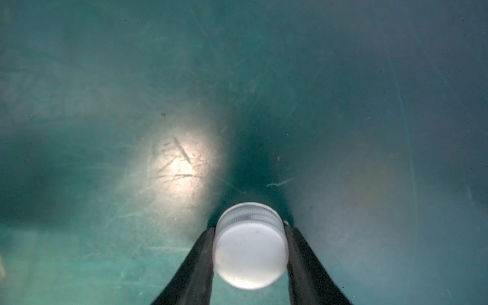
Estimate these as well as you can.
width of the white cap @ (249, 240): 36 mm
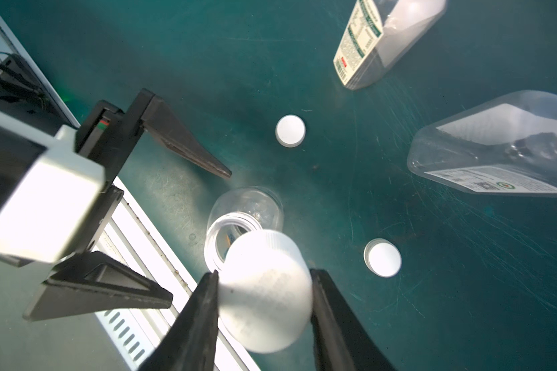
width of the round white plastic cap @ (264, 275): 34 mm
